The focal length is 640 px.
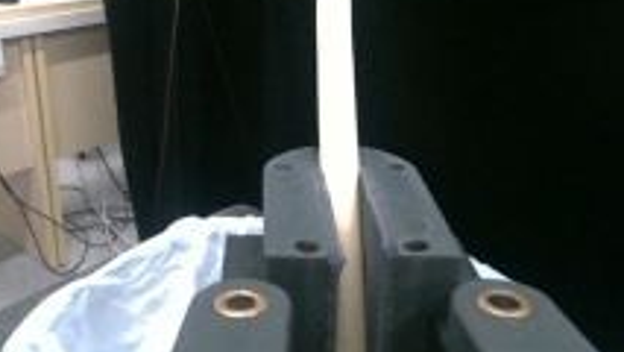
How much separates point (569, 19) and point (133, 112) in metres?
0.936

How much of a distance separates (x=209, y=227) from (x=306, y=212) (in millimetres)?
262

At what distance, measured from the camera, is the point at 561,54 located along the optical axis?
1.058 meters

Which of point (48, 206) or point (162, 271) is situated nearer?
point (162, 271)

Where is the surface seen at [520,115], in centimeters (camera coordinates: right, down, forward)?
(36.0, -10.5, 113.1)

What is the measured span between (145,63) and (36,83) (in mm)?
311

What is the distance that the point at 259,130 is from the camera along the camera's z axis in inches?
60.95

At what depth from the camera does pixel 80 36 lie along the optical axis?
157.5 cm

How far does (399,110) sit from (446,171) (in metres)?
0.153

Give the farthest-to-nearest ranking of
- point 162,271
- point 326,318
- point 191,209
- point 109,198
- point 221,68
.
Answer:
point 109,198
point 191,209
point 221,68
point 162,271
point 326,318

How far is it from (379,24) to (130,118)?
0.616 meters

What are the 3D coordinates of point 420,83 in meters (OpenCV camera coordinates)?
(0.206, -0.178, 1.238)

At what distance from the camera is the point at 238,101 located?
5.006 feet

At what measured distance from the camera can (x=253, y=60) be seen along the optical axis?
1.478 m

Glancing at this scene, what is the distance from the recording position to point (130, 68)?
4.599ft

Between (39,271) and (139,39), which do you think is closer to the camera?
(139,39)

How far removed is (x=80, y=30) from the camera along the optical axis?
1.569 meters

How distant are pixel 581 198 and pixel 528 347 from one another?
1.123 metres

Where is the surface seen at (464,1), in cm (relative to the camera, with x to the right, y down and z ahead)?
(26.6, -30.7, 113.3)

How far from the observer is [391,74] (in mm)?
1273

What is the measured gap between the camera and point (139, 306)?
1.008 feet

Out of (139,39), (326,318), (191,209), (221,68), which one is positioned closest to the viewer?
(326,318)

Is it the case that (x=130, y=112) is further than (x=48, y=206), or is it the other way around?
(x=48, y=206)
